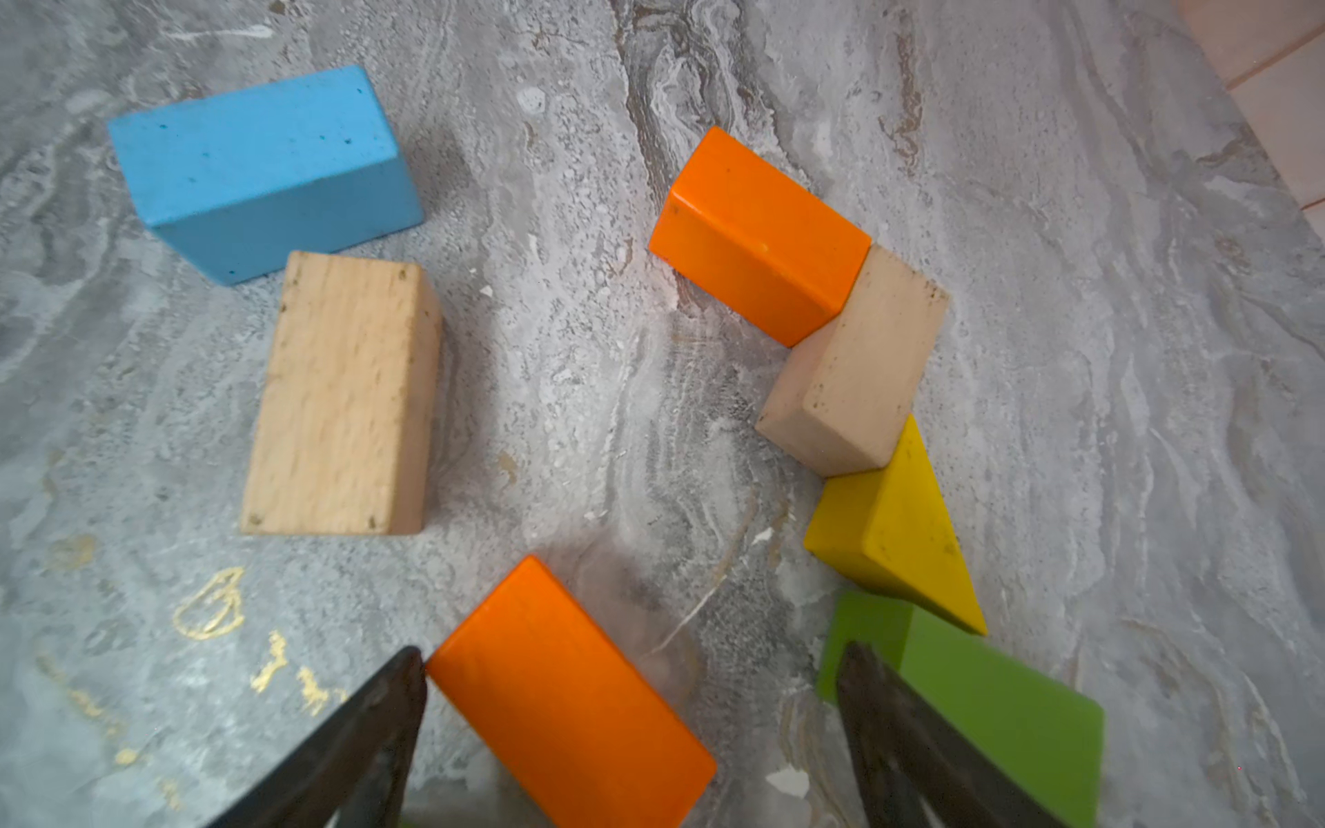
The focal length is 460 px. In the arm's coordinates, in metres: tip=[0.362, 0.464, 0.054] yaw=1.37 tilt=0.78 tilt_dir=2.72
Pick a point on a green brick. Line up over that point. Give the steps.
Green brick: at (1005, 702)
Going straight down, the gripper lands at: (633, 666)
Gap right in the image ≈ 0.096 m
Gap up in the image ≈ -0.011 m
Image right, in the arm's axes = (cos(yaw), sin(yaw)) = (cos(1.37), sin(1.37)) = (0.199, 0.980)
Image up, in the arm's axes = (-sin(yaw), cos(yaw)) = (-0.980, 0.199)
Move = gap right * image right + gap up * image up = 0.096 * (0.199, 0.980) + (-0.011) * (-0.980, 0.199) = (0.030, 0.092) m
Target = tip + move = (0.362, 0.464) + (0.030, 0.092) = (0.392, 0.556) m
Distance to move = sqrt(0.030^2 + 0.092^2) = 0.097 m
Lined up before the move (within 0.02 m)? 0.097 >= 0.02, so no
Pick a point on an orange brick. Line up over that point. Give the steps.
Orange brick: at (566, 702)
Going straight down, the gripper lands at: (633, 666)
Gap right in the image ≈ -0.014 m
Gap up in the image ≈ -0.006 m
Image right, in the arm's axes = (cos(yaw), sin(yaw)) = (cos(1.37), sin(1.37)) = (0.199, 0.980)
Image up, in the arm's axes = (-sin(yaw), cos(yaw)) = (-0.980, 0.199)
Move = gap right * image right + gap up * image up = -0.014 * (0.199, 0.980) + (-0.006) * (-0.980, 0.199) = (0.003, -0.015) m
Target = tip + move = (0.362, 0.464) + (0.003, -0.015) = (0.365, 0.449) m
Distance to move = sqrt(0.003^2 + (-0.015)^2) = 0.015 m
Lined up before the move (within 0.02 m)? 0.015 < 0.02, so yes
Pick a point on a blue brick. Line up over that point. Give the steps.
Blue brick: at (264, 168)
Going straight down, the gripper lands at: (633, 666)
Gap right in the image ≈ -0.090 m
Gap up in the image ≈ 0.102 m
Image right, in the arm's axes = (cos(yaw), sin(yaw)) = (cos(1.37), sin(1.37)) = (0.199, 0.980)
Image up, in the arm's axes = (-sin(yaw), cos(yaw)) = (-0.980, 0.199)
Move = gap right * image right + gap up * image up = -0.090 * (0.199, 0.980) + 0.102 * (-0.980, 0.199) = (-0.118, -0.068) m
Target = tip + move = (0.362, 0.464) + (-0.118, -0.068) = (0.244, 0.396) m
Distance to move = sqrt((-0.118)^2 + (-0.068)^2) = 0.136 m
Lined up before the move (within 0.02 m)? 0.136 >= 0.02, so no
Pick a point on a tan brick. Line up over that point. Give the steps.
Tan brick: at (344, 394)
Going straight down, the gripper lands at: (633, 666)
Gap right in the image ≈ -0.065 m
Gap up in the image ≈ 0.052 m
Image right, in the arm's axes = (cos(yaw), sin(yaw)) = (cos(1.37), sin(1.37)) = (0.199, 0.980)
Image up, in the arm's axes = (-sin(yaw), cos(yaw)) = (-0.980, 0.199)
Move = gap right * image right + gap up * image up = -0.065 * (0.199, 0.980) + 0.052 * (-0.980, 0.199) = (-0.064, -0.053) m
Target = tip + move = (0.362, 0.464) + (-0.064, -0.053) = (0.298, 0.411) m
Distance to move = sqrt((-0.064)^2 + (-0.053)^2) = 0.083 m
Lined up before the move (within 0.02 m)? 0.083 >= 0.02, so no
